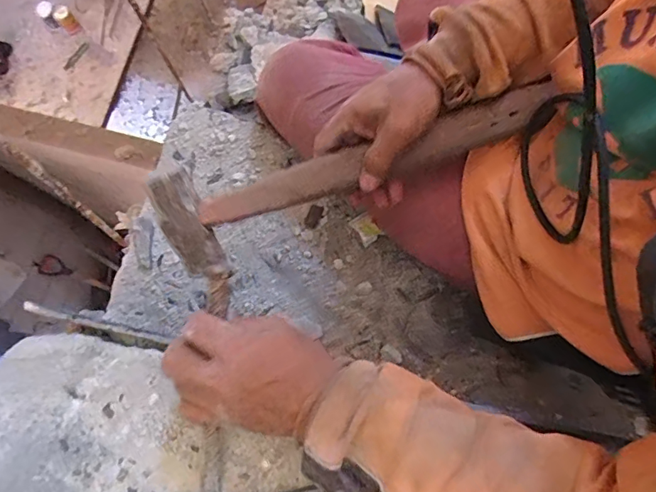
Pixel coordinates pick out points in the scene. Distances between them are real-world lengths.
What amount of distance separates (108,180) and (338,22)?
3.714 ft

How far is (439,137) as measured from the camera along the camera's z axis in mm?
401

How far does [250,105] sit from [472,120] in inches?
17.72

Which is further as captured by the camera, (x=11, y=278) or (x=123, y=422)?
(x=11, y=278)

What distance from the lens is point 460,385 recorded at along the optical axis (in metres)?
0.540

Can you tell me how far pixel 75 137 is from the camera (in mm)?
1452

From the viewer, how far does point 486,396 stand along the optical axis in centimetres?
53.5

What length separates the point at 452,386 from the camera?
53.9 cm

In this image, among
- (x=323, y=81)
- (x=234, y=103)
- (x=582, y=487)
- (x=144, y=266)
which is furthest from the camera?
(x=234, y=103)

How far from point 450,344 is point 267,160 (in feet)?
1.050

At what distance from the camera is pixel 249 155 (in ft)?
1.943

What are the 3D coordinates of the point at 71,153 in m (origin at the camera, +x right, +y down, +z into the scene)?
(-0.811, -0.292, 1.467)

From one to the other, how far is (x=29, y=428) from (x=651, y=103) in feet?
1.604

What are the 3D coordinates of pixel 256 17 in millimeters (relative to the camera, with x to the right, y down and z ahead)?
(-128, -408, 830)

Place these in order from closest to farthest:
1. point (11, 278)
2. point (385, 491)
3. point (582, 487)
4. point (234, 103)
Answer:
point (582, 487) → point (385, 491) → point (234, 103) → point (11, 278)

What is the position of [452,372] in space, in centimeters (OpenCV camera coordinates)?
(14.6, 14.8, 54.5)

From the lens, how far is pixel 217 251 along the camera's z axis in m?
0.420

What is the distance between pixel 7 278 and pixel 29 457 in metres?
2.050

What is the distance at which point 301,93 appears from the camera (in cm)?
50.9

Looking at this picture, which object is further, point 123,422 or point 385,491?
point 123,422

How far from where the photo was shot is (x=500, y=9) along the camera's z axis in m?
0.366

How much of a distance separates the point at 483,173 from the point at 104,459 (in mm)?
404

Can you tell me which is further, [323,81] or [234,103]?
[234,103]
